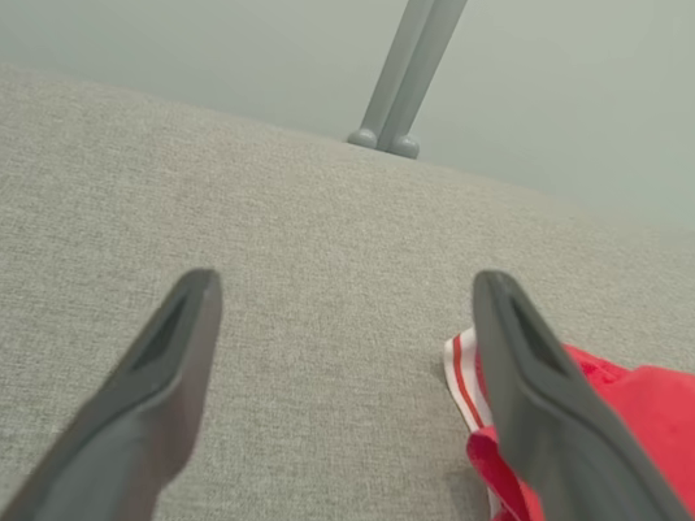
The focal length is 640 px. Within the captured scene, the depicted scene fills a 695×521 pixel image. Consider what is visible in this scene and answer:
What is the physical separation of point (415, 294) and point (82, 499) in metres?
0.275

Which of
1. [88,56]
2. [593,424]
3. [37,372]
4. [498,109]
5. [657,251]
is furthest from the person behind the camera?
[498,109]

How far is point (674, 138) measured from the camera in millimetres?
868

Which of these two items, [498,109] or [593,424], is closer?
[593,424]

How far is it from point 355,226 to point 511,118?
1.657 ft

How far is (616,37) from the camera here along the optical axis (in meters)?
0.752

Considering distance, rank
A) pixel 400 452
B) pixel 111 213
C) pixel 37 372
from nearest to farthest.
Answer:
pixel 37 372, pixel 400 452, pixel 111 213

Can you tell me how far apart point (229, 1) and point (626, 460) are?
651 millimetres

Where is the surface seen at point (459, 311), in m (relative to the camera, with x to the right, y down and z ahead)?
(0.059, 0.027, 0.335)

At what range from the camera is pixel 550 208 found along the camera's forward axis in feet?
1.630

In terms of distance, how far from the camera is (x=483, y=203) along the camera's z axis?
1.495ft

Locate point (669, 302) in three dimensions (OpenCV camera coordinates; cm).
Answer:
(21.8, 2.8, 43.2)

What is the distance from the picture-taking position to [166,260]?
28.7 cm

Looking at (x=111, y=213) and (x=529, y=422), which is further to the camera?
(x=111, y=213)

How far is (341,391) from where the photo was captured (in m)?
0.264

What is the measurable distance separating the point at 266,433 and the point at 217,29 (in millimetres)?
529

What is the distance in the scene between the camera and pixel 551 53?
2.466 ft

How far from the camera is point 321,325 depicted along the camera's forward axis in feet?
0.953

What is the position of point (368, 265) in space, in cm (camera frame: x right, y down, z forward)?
(1.2, 0.3, 33.8)

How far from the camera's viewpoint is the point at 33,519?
65 mm

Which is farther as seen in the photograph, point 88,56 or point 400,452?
point 88,56

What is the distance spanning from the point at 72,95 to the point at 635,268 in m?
0.395

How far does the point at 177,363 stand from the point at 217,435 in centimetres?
15.3
